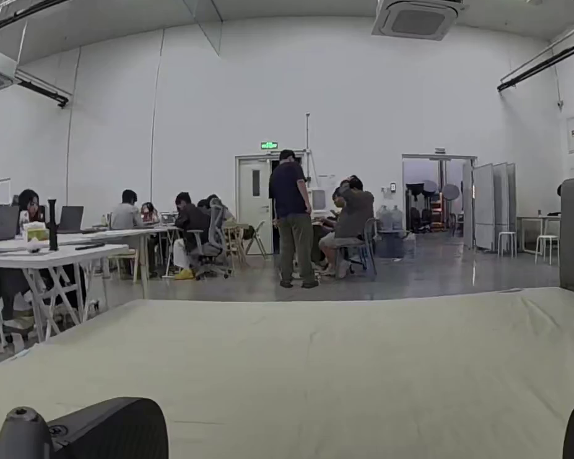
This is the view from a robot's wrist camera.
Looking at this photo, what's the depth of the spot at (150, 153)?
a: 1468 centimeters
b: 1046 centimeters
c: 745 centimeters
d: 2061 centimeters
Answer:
c: 745 centimeters
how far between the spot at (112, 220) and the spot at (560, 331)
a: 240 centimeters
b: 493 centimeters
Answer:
b: 493 centimeters
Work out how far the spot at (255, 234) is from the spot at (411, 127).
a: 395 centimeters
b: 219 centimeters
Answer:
a: 395 centimeters
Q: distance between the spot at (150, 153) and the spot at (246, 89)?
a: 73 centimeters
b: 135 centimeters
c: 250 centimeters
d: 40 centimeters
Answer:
c: 250 centimeters
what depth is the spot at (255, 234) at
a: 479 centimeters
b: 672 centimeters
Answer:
b: 672 centimeters
